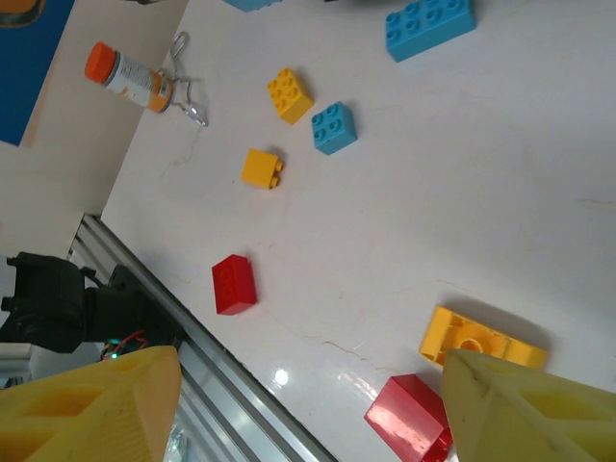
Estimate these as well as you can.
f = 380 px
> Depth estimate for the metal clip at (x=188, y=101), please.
52.2 centimetres
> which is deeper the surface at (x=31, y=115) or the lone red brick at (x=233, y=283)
the surface at (x=31, y=115)
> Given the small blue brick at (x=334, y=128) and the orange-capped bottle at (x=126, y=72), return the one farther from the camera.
the orange-capped bottle
